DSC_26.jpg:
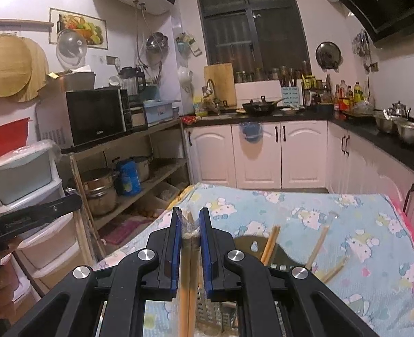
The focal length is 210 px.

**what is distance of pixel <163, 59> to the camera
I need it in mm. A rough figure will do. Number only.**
1912

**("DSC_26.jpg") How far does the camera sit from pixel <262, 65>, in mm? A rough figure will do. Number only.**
2046

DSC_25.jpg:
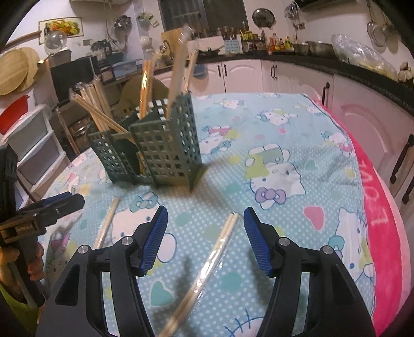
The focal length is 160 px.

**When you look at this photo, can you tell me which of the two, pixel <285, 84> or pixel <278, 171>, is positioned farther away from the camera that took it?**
pixel <285, 84>

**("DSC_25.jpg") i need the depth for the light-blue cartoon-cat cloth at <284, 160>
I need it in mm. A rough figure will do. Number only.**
231

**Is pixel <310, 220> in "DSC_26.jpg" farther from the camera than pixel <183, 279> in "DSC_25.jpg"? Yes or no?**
Yes.

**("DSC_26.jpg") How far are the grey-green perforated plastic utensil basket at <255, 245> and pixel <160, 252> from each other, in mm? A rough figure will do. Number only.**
223

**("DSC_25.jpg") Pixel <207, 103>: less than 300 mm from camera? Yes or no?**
No.

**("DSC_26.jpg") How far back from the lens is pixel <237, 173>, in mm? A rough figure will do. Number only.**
1841

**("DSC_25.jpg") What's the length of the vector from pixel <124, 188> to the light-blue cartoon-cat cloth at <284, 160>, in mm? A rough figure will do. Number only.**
275

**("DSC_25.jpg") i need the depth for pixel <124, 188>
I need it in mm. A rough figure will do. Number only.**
255

